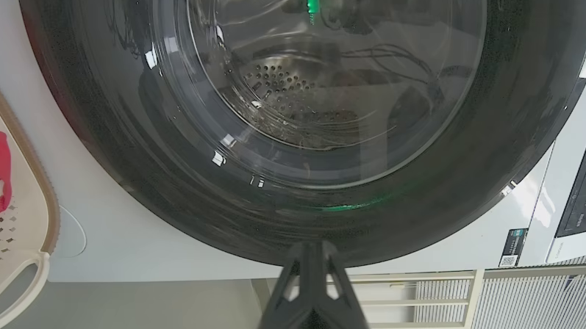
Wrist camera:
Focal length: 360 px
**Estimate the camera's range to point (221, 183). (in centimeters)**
About 38.2 centimeters

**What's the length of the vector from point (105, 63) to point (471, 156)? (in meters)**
About 0.345 meters

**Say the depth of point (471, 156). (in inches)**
About 13.4 inches

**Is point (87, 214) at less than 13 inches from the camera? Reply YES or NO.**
NO

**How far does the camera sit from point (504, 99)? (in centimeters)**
About 31.4 centimeters

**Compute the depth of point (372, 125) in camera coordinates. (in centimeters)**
About 38.0 centimeters

